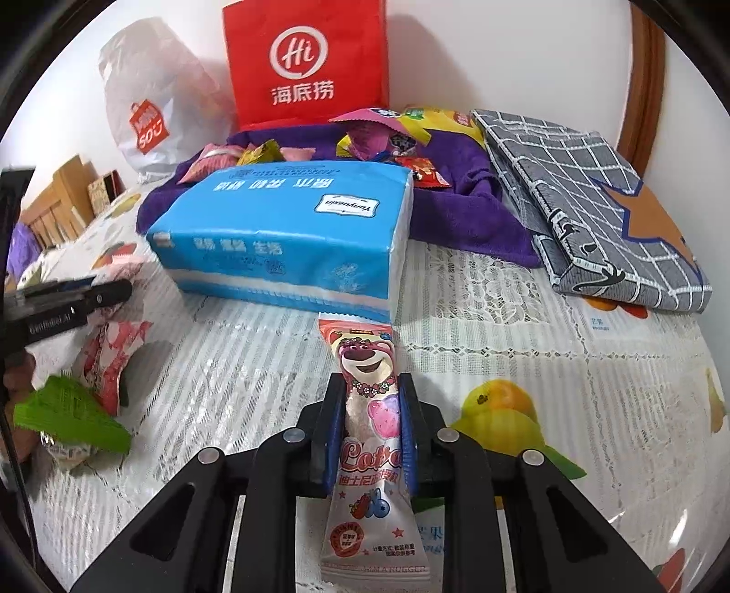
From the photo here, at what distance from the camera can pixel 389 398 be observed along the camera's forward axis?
0.349 feet

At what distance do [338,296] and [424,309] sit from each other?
5.2cm

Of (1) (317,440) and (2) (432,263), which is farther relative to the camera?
(2) (432,263)

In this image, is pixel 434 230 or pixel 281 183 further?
pixel 434 230

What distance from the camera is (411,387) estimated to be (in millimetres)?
106

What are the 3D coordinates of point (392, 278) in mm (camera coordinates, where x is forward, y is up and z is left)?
(123, 14, -9)

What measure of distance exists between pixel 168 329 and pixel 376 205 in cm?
15.1

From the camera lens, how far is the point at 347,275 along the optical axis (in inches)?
4.75

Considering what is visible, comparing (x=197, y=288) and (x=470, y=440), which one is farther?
(x=197, y=288)

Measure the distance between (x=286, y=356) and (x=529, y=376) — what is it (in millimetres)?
127

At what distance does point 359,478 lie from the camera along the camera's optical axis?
0.086 meters

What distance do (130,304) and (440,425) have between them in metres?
0.235

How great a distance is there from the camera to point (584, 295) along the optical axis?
16.4cm

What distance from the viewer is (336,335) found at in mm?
131

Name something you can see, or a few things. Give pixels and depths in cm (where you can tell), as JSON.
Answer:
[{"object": "pink bear", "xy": [365, 356], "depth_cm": 12.0}, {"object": "folded grey checked cloth", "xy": [584, 196], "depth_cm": 22.3}, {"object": "blue tissue pack", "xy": [283, 228], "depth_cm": 11.5}, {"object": "red-white packet", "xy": [114, 361]}]

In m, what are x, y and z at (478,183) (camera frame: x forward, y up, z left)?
(0.195, 0.100, -0.086)

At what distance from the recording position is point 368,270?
115mm

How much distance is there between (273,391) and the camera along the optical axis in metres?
0.126
